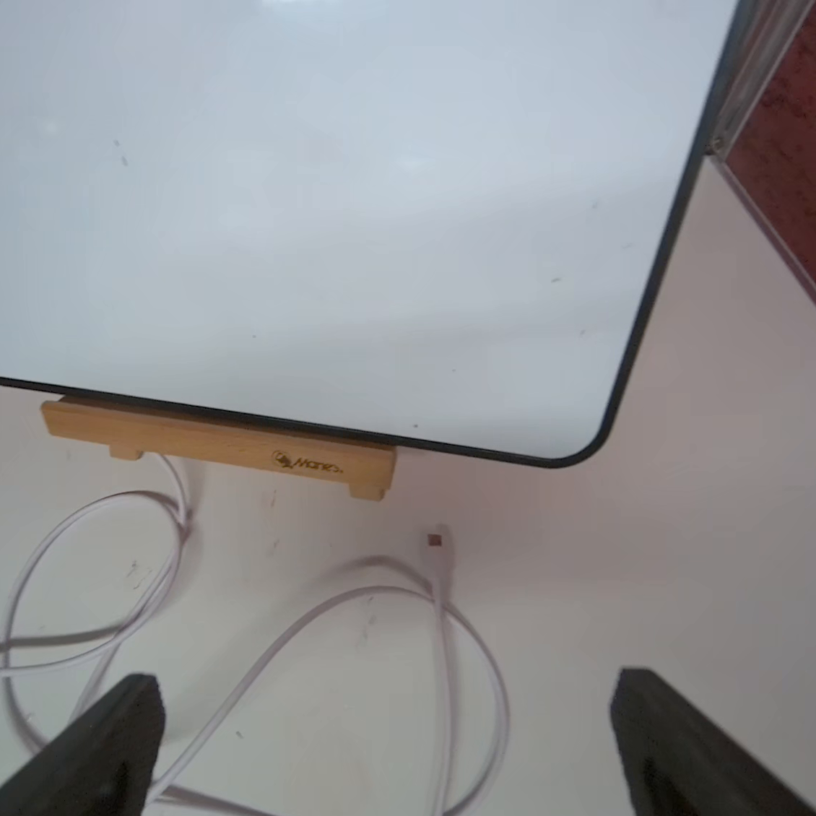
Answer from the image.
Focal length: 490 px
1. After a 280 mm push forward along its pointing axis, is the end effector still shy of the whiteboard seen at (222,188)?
No.
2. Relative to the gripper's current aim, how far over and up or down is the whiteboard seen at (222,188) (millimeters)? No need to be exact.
Left 68 mm; up 80 mm.
